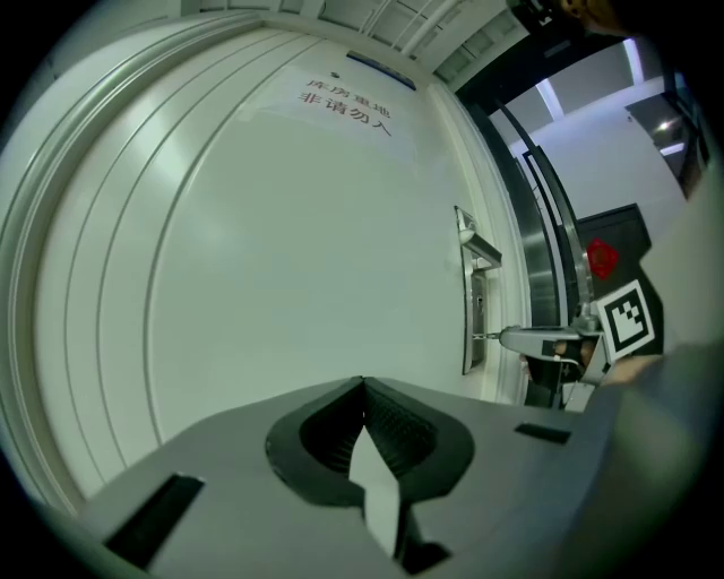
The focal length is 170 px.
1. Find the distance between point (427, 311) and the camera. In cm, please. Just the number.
23.9
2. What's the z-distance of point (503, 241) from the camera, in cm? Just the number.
33.7
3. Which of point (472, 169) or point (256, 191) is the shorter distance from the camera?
point (256, 191)
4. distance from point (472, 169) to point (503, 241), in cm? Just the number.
23.7
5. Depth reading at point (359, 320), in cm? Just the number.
19.1
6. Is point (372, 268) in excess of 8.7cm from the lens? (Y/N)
Y
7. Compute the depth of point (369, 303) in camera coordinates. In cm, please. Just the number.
20.0
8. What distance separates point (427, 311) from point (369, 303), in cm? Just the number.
9.6
